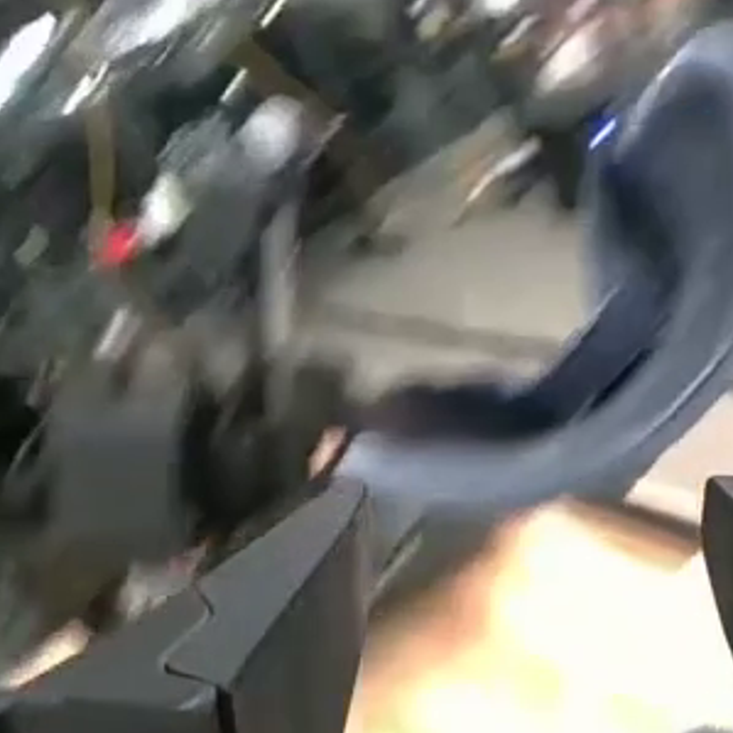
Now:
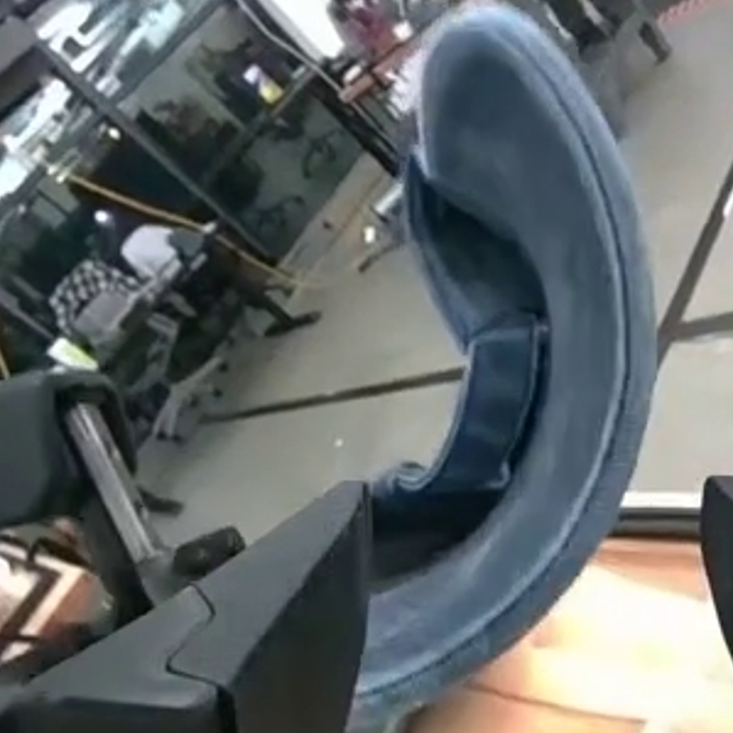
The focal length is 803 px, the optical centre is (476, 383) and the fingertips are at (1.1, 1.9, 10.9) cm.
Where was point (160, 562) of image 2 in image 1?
[285, 367]
